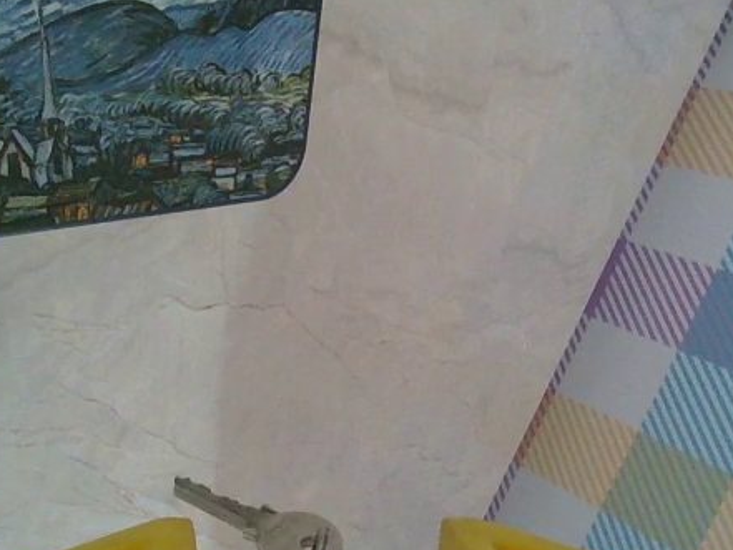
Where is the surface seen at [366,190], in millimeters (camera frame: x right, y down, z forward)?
(-1, -42, 329)

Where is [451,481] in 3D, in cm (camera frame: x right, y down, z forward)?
(7.0, 17.2, 54.4)

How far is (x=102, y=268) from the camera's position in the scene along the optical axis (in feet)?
0.750

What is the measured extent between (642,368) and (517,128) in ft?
1.179

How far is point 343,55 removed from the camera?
11.26 inches

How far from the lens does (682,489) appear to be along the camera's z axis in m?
0.627

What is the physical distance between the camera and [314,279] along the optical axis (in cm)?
32.2

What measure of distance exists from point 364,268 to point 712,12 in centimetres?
47.4

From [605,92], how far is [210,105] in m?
0.426

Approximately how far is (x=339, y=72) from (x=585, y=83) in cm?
25.5

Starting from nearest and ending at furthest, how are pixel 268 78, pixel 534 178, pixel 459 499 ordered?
1. pixel 268 78
2. pixel 534 178
3. pixel 459 499

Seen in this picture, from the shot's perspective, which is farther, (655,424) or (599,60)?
(655,424)

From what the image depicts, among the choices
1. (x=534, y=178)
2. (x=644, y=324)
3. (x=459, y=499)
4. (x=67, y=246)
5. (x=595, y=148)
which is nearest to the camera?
(x=67, y=246)

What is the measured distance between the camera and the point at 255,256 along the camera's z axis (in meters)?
0.286

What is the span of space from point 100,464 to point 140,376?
0.133 feet

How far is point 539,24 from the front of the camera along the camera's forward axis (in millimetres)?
400

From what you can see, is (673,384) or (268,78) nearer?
(268,78)

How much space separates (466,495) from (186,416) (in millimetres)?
367

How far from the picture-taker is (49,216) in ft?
0.433

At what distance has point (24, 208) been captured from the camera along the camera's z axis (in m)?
0.127

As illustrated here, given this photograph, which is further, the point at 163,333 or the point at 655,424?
the point at 655,424

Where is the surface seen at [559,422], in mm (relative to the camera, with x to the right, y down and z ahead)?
(202, 157, 699)

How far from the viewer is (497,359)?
0.529 metres
